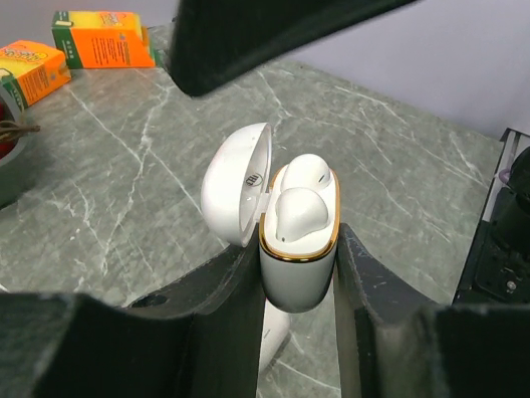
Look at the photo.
If you stretched a string from the charging case located at (238, 198) straight to the earbud located at (301, 208), how long would it be? A rough figure will do. Answer in a sentence. The straight-line distance between the charging case located at (238, 198) and the earbud located at (301, 208) is 17 millimetres.
Would you mind estimating how wide the earbud located at (301, 208) is? A rough figure will do. Tell me briefly. The earbud located at (301, 208) measures 15 millimetres across.
